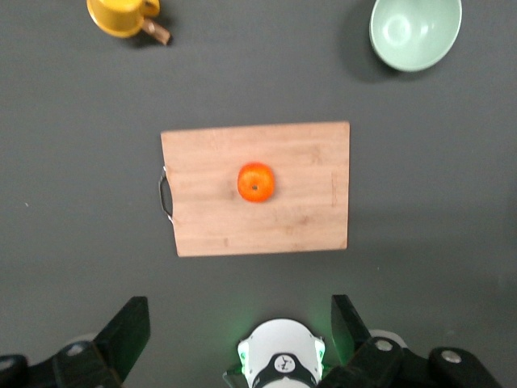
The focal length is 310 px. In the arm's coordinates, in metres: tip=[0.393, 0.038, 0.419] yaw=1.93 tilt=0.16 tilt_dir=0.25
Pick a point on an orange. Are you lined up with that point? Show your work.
Orange: at (256, 182)
Where the gripper would land: (258, 181)
Offset right in the image ≈ -0.003 m
Offset up in the image ≈ -0.001 m
Image right, in the arm's axes = (cos(yaw), sin(yaw)) = (cos(1.93), sin(1.93)) = (-0.352, 0.936)
Image up, in the arm's axes = (-sin(yaw), cos(yaw)) = (-0.936, -0.352)
Move = offset right × image right + offset up × image up = -0.003 × (-0.352, 0.936) + (-0.001) × (-0.936, -0.352) = (0.002, -0.002) m
New position = tip + move = (0.393, 0.038) + (0.002, -0.002) = (0.395, 0.036) m
Length of the move = √(0.002² + (-0.002)²) = 0.003 m
Lined up (within 0.02 m)? 0.003 < 0.02, so yes
